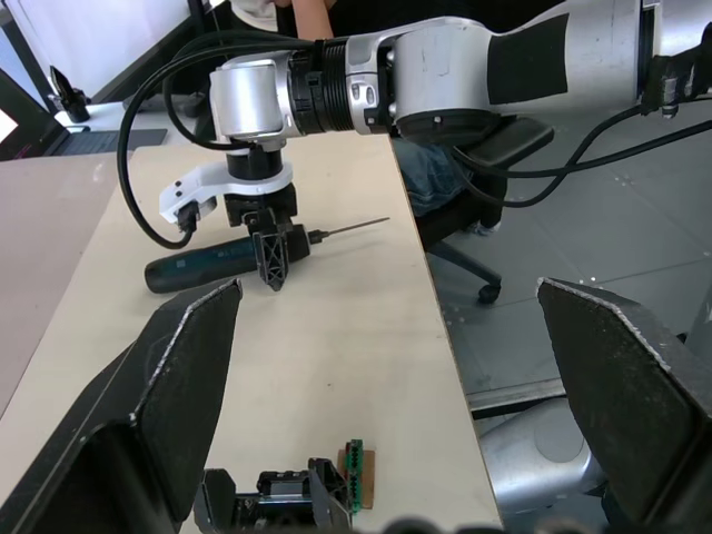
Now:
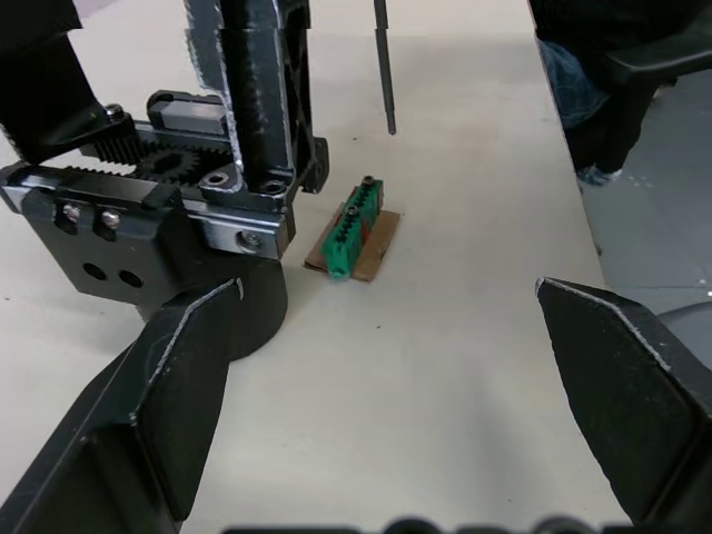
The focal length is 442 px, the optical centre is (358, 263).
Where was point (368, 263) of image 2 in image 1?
[367, 495]
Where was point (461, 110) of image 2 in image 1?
[387, 338]
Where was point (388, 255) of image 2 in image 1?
[376, 485]
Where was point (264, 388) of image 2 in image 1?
out of view
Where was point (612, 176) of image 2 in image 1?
[494, 228]
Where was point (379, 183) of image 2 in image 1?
[360, 441]
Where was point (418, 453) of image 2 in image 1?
out of view
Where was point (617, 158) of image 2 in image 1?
[495, 215]
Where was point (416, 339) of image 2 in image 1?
out of view
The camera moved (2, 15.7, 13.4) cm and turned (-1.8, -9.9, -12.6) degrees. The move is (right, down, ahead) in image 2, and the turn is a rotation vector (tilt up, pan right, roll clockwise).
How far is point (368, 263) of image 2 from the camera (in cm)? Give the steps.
Same point in image 1: (367, 495)
Lens distortion: small
With the camera's turn undone = (367, 495) rotated by (1.8, 9.9, 12.6) degrees = (394, 484)
Parallax in y = 484 - 263 = 221 px
Pixels from centre = 484 - 263 = 221 px
Depth = (focal length * move down - pixels from centre * move ahead) / parallax = (442 * 15.7 - 221 * 13.4) / 221 = (6939.4 - 2961.4) / 221 = 3978 / 221 = 18.0 cm
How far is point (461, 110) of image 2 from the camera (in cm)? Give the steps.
Same point in image 1: (387, 338)
Lens distortion: small
With the camera's turn undone = (387, 338) rotated by (1.8, 9.9, 12.6) degrees = (448, 339)
Parallax in y = 339 - 110 = 229 px
Pixels from centre = 339 - 263 = 76 px
Depth = (focal length * move down - pixels from centre * move ahead) / parallax = (442 * 15.7 - 76 * 13.4) / 229 = (6939.4 - 1018.4) / 229 = 5921 / 229 = 25.9 cm
